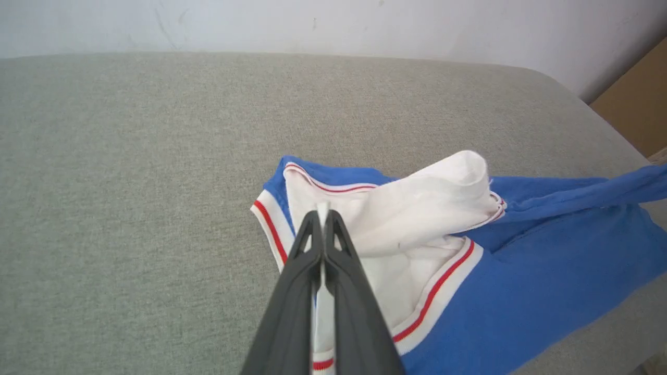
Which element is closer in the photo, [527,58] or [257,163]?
[257,163]

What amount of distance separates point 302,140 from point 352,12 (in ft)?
1.20

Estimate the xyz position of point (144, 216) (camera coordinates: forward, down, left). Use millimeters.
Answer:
(192, 27, 141)

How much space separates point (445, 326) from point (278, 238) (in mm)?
136

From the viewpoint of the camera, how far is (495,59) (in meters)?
0.67

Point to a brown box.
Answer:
(633,103)

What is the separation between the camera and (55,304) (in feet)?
0.51

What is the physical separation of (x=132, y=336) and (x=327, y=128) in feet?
0.76

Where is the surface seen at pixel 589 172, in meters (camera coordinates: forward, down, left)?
(0.335, -0.012, -0.351)

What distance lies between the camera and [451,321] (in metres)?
0.18

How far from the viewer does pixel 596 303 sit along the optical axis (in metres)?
0.22

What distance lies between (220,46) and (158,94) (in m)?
0.25

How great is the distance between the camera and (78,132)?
23.1cm

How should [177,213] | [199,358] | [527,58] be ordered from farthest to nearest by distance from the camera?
[527,58], [177,213], [199,358]

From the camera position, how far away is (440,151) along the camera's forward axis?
288 millimetres

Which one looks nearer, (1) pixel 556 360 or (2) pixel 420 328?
(2) pixel 420 328

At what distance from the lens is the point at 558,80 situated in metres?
0.80

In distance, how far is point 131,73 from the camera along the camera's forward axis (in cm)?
29.8
